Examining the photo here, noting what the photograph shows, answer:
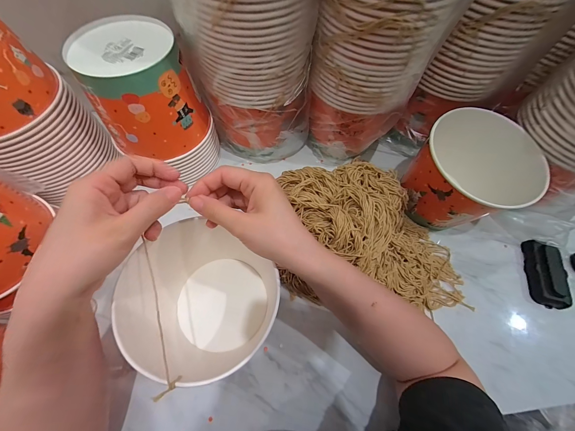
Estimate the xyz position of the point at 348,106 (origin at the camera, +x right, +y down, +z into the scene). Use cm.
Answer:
(9.1, -16.1, 37.2)

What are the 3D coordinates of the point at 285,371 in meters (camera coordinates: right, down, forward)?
(-0.003, 0.215, 0.346)

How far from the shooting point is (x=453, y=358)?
0.280 m

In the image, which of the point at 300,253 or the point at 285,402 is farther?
the point at 285,402

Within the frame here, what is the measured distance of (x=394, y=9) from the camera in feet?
0.852

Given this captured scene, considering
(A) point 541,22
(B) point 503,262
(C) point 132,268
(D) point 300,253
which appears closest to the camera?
(D) point 300,253

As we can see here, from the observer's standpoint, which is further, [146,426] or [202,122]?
[202,122]

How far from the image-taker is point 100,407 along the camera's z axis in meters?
0.266

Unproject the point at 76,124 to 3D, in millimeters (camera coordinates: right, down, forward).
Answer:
(-307, -133, 368)

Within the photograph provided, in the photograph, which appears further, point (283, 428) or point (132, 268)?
point (283, 428)

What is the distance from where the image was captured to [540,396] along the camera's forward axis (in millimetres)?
344

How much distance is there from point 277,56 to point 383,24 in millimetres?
128

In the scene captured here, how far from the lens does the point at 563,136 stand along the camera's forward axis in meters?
0.326

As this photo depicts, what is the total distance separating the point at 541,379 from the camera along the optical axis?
345 mm

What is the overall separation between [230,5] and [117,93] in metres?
0.168

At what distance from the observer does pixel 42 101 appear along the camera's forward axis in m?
0.324

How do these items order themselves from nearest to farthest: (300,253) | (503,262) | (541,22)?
(300,253), (541,22), (503,262)

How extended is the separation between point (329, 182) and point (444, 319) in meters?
0.291

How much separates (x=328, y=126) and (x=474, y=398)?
39.4 centimetres

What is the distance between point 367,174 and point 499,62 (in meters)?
0.233

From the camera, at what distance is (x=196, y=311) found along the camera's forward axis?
1.200ft

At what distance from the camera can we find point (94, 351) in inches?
9.48

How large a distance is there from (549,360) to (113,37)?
29.47 inches
